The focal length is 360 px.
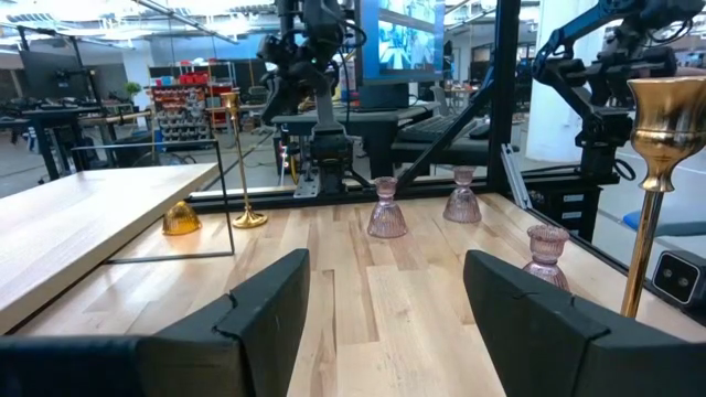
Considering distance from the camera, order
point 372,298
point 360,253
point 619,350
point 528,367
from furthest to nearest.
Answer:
point 360,253
point 372,298
point 528,367
point 619,350

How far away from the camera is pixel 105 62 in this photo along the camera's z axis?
11.514ft

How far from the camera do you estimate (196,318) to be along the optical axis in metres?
0.064

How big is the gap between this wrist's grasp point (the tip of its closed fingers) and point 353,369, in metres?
0.244

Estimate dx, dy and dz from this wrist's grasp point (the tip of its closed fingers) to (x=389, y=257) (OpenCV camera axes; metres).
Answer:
(0.037, 0.059, 0.393)

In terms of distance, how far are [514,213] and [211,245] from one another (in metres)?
0.510

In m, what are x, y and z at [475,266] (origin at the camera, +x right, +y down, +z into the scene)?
(0.033, 0.018, 0.099)

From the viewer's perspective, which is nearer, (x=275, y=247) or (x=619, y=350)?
(x=619, y=350)

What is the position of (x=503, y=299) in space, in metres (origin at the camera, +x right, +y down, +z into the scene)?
(0.035, 0.023, 0.083)

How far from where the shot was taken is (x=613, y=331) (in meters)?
0.060

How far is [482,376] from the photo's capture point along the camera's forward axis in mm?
301

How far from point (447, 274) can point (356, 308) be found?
5.22 inches

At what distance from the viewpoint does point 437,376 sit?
11.95 inches

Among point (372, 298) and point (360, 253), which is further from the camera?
point (360, 253)

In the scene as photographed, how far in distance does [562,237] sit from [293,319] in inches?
13.48

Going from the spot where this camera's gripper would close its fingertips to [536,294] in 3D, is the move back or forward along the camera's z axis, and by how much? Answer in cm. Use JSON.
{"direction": "back", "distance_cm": 3.5}

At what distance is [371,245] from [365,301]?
0.139 m

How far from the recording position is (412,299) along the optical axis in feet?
1.345

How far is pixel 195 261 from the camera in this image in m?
0.508

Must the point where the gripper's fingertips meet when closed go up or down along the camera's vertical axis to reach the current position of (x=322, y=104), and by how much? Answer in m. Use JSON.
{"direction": "up", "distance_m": 0.206}

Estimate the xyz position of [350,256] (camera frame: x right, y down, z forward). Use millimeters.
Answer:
(-8, 78, 510)

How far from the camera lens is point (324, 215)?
2.140ft

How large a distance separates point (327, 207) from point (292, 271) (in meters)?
0.606

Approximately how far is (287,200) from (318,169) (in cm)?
10.2

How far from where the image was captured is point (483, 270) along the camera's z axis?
9.4cm

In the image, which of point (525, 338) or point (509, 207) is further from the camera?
point (509, 207)

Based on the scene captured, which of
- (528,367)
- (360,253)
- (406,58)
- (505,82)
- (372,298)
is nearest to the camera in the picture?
(528,367)
